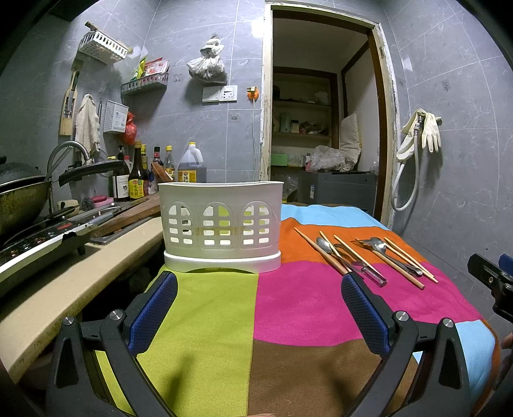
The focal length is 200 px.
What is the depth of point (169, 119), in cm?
84.3
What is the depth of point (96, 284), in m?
0.20
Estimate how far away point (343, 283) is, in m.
0.11
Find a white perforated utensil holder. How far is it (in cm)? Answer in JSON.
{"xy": [227, 225], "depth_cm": 26.0}
